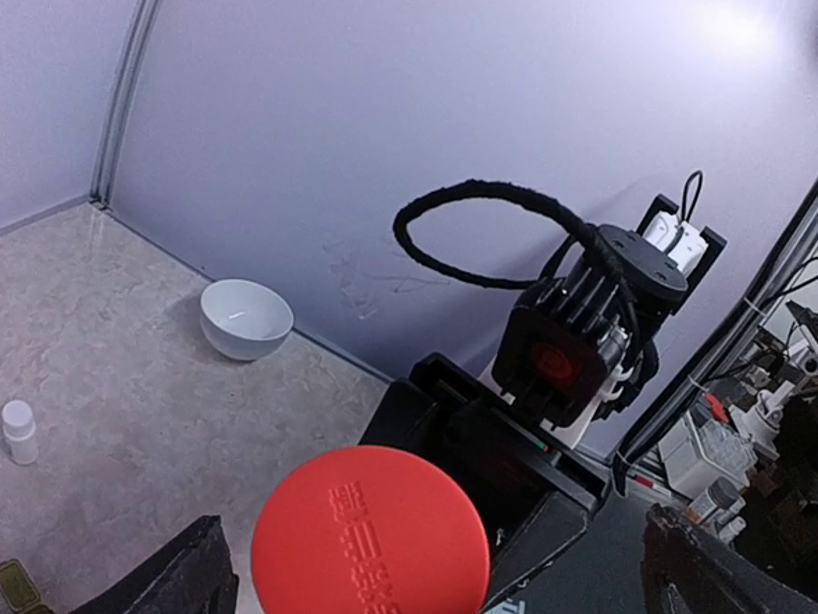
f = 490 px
### Going 7.8 centimetres along the direction the fingers point: short of the small white bottle seen at (20, 427) still? Reply YES or NO.
YES

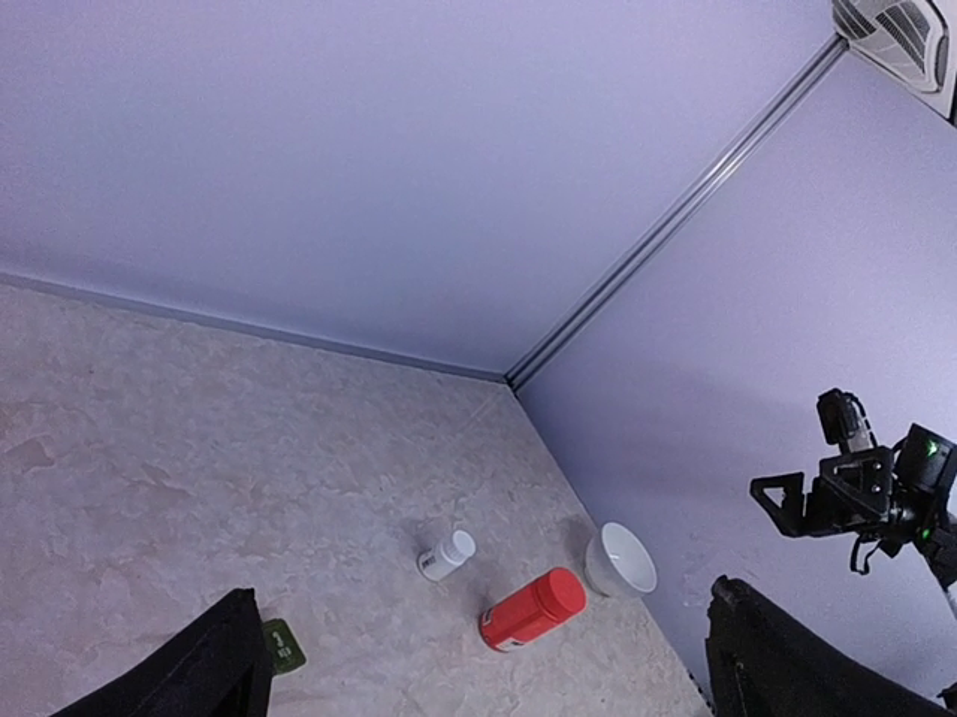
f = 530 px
### Going 74 centimetres along the direction the fingers point: short of the small white bottle seen at (456, 548) still? Reply YES or NO.
NO

